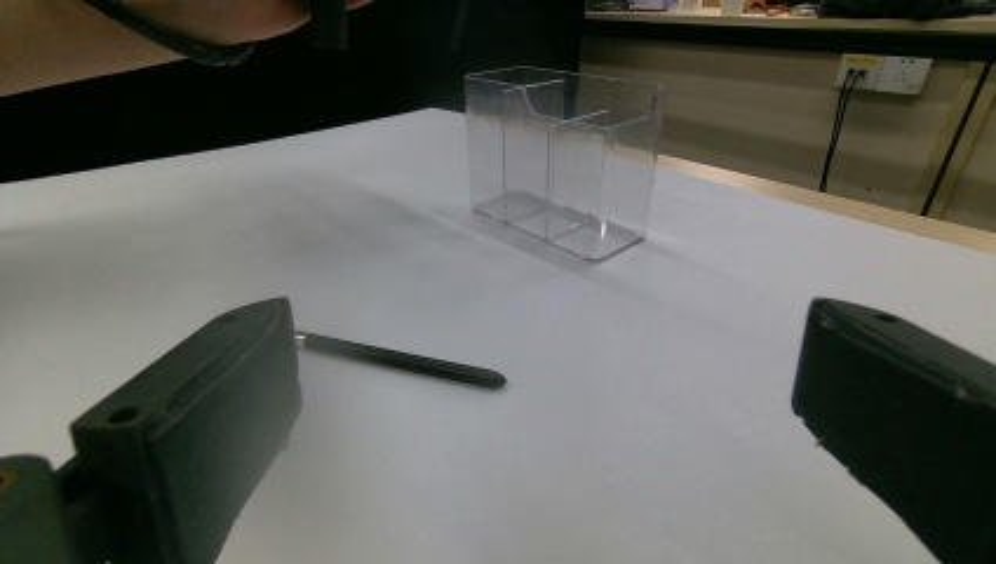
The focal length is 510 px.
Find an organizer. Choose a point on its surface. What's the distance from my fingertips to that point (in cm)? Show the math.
Where the fingertips would meet: pixel (537, 320), depth ≈ 11.2 cm
Organizer: pixel (562, 125), depth ≈ 30.1 cm
Ahead = object depth - fingertip depth = 30.1 - 11.2 = 18.9 cm
Right of the fingertips ≈ 3.0 cm
Down from the fingertips ≈ -10.1 cm
Total distance = √(ahead² + right² + down²) = √(18.9² + 3.0² + (-10.1)²) = 21.6 cm
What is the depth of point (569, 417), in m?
0.212
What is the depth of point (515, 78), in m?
0.378
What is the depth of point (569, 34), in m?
1.470
